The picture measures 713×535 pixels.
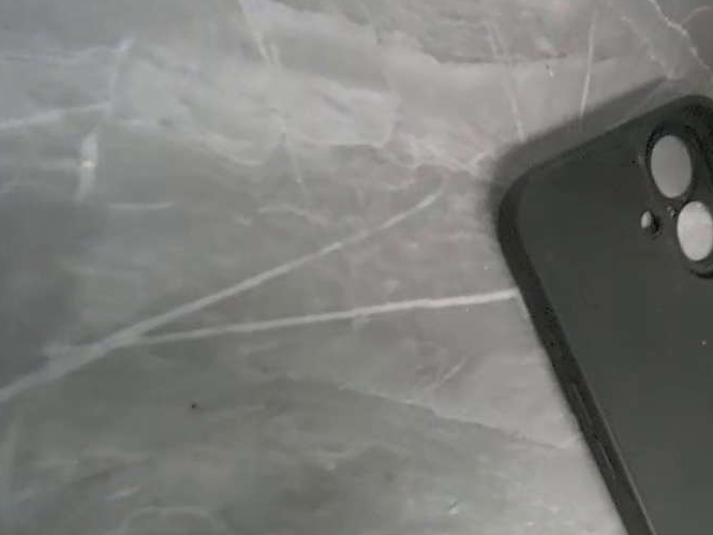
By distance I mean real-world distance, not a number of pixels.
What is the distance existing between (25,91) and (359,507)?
88mm

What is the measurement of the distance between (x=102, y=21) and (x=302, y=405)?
2.83 inches

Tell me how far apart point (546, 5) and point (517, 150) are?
0.037 meters

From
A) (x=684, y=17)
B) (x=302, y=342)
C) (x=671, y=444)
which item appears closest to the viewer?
(x=302, y=342)

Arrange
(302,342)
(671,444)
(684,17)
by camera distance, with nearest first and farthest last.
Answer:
(302,342)
(671,444)
(684,17)

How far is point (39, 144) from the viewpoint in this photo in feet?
0.459

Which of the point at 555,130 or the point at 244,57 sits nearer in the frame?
the point at 244,57

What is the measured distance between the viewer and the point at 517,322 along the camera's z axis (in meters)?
0.162

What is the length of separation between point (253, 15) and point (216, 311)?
0.180 feet

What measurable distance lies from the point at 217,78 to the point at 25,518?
0.260 feet

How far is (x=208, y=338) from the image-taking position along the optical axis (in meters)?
0.141

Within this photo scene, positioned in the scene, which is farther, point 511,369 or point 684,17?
point 684,17

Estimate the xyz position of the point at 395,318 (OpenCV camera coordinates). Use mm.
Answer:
(9, 11, 153)

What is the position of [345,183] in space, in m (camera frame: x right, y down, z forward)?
(0.000, -0.015, 0.155)

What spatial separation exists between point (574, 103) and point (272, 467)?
4.27 inches

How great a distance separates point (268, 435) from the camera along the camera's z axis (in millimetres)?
141

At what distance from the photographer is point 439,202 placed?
16.1cm

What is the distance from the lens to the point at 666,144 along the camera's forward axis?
18.6 centimetres

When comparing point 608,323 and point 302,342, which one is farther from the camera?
point 608,323

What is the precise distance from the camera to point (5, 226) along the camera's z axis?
136 mm

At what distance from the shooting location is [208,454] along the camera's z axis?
0.137m

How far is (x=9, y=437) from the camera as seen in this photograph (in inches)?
5.09

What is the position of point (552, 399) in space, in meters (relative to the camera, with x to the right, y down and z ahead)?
(0.046, 0.029, 0.161)
